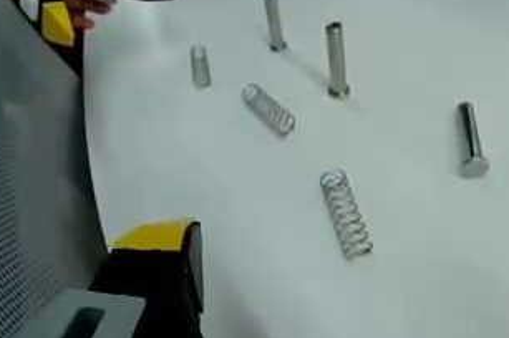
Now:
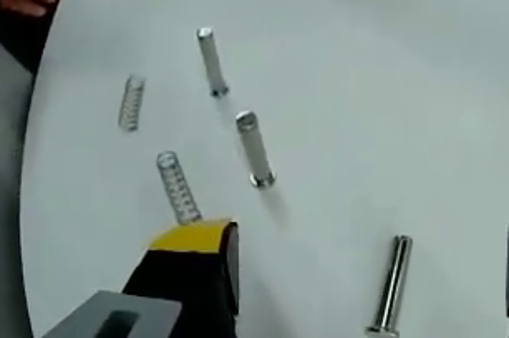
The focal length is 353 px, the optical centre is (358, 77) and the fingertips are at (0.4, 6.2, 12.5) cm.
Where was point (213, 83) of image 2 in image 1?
[272, 40]
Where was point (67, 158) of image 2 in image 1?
[143, 118]
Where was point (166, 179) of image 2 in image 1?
[256, 108]
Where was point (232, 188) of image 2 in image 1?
[314, 105]
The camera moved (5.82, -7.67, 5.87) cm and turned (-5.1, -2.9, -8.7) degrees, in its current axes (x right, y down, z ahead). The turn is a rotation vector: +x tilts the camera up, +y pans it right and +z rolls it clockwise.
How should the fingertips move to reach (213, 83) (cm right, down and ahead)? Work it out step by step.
In image 1: (272, 40)
Lens distortion: too large to triangulate
Estimated depth ≈ 25.5 cm
Right of the camera ≈ -11.2 cm
Down from the camera ≈ 0.5 cm
From the fingertips = (right, down, depth) - fingertips = (-11.2, 0.5, 25.5) - (0.4, 6.2, 12.5) = (-11.6, -5.7, 13.0) cm
Between the fingers? no
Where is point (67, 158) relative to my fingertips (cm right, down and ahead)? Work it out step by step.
In image 1: (143, 118)
Lens distortion: too large to triangulate
Estimated depth ≈ 19.8 cm
Right of the camera ≈ -22.7 cm
Down from the camera ≈ 6.3 cm
From the fingertips = (right, down, depth) - fingertips = (-22.7, 6.3, 19.8) - (0.4, 6.2, 12.5) = (-23.1, 0.1, 7.3) cm
Between the fingers? no
